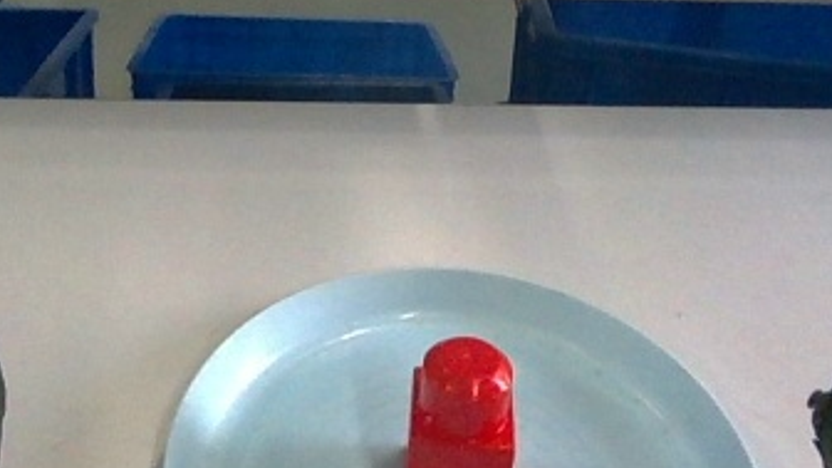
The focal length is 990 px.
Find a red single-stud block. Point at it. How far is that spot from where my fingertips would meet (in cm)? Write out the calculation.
Where the fingertips would meet: at (407, 367), depth: about 10.1 cm
Red single-stud block: at (459, 437), depth: about 29.1 cm
Ahead = object depth - fingertip depth = 29.1 - 10.1 = 19.0 cm
Right of the fingertips: about 3.2 cm
Down from the fingertips: about 6.4 cm
Total distance = sqrt(ahead^2 + right^2 + down^2) = sqrt(19.0^2 + 3.2^2 + 6.4^2) = 20.3 cm
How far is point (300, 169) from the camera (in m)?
0.49
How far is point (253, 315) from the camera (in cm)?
39.6
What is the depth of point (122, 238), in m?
0.44
